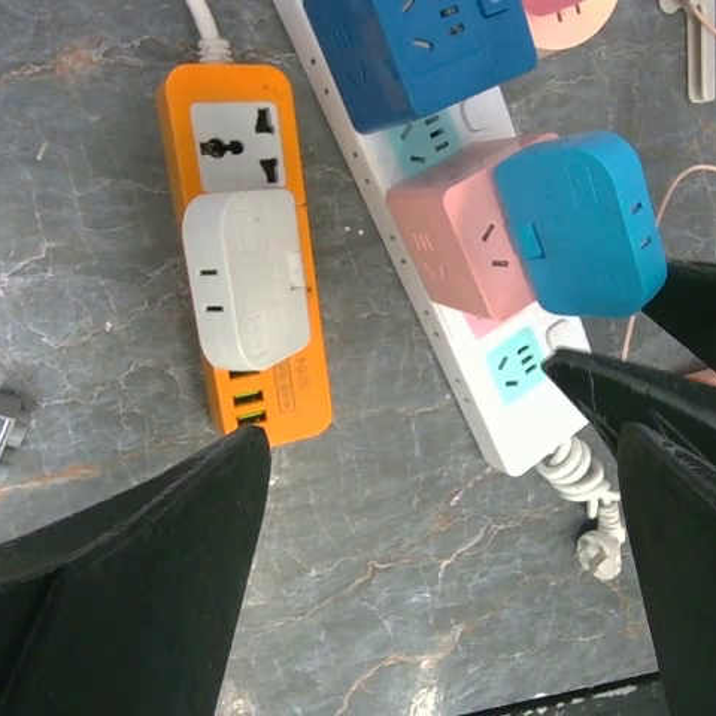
- Putting the pink round socket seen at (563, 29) and the pink adapter seen at (445, 205) in a lunchbox without changing their sideways order in the image, on which side does the pink adapter seen at (445, 205) end up: right or left?
= left
- If we want the pink round socket and the white adapter seen at (242, 245) less likely to touch, which way should the white adapter seen at (242, 245) be nudged sideways in the picture, right or left?
= left
- Seen from the camera, would moving leftward make the gripper's sideways miss of the plug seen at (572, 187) worse?
= yes
- For a person facing the camera, which one is on their left, the white adapter seen at (242, 245) or the plug?
= the plug
- If the camera moved only as far as the plug is away, would it still fall short of the pink round socket?
= yes
